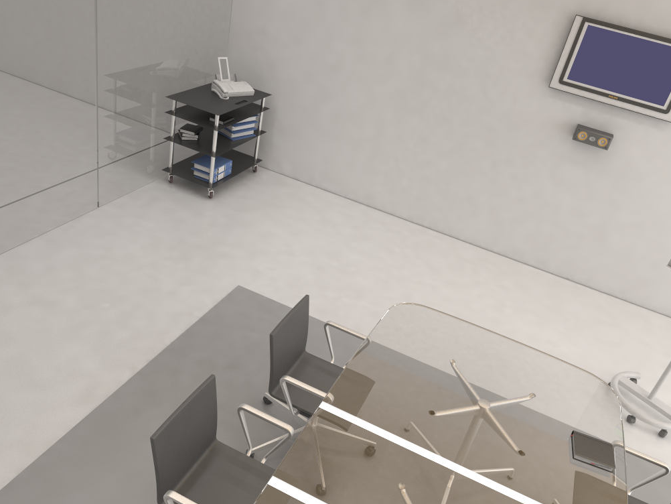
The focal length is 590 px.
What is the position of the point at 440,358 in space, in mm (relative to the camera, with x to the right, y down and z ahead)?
(557, 561, 3136)

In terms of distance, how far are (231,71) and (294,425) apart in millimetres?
4090

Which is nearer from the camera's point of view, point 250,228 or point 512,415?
point 512,415

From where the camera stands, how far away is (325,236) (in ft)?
18.1

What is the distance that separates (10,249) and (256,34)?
3112 millimetres

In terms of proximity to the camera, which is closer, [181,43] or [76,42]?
[76,42]

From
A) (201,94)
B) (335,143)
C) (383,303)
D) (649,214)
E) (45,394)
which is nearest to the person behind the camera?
(45,394)

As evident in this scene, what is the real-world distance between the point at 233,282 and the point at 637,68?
3.62m

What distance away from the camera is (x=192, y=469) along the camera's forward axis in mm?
2603

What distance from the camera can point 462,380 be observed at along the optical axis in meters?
3.02

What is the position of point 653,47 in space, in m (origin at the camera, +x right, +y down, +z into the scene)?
(2.48, -1.59, 4.63)

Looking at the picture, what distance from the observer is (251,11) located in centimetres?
587

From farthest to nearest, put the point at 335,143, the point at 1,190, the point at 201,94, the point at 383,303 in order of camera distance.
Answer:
the point at 335,143 → the point at 201,94 → the point at 383,303 → the point at 1,190

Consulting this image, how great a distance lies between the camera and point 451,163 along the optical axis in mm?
5702

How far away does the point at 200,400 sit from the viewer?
8.30ft

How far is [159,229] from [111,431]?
2199 millimetres

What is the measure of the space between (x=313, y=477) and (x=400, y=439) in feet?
1.49

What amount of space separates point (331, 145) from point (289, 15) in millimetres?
1304

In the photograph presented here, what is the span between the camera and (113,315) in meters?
4.01

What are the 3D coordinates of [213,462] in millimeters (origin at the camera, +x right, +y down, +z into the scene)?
(-544, 943, 2659)

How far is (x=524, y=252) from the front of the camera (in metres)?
5.78

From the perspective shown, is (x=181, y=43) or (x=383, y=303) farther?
(x=181, y=43)

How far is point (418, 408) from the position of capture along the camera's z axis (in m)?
2.78
